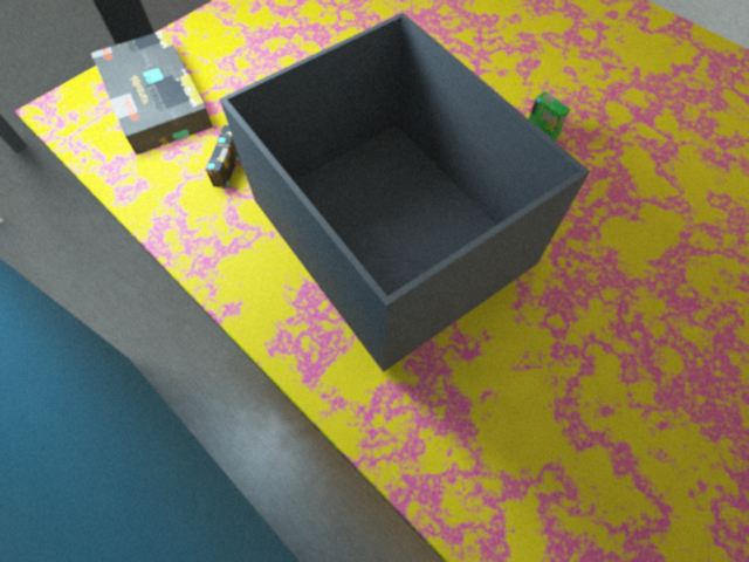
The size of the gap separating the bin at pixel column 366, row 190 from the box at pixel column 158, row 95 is 0.19 meters.
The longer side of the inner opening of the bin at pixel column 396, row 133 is 0.35 meters.
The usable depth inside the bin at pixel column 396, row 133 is 0.21 meters.
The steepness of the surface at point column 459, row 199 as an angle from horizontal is 1 deg.
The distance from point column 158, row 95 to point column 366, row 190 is 0.41 meters.
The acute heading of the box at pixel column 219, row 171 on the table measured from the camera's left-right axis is 80 deg.
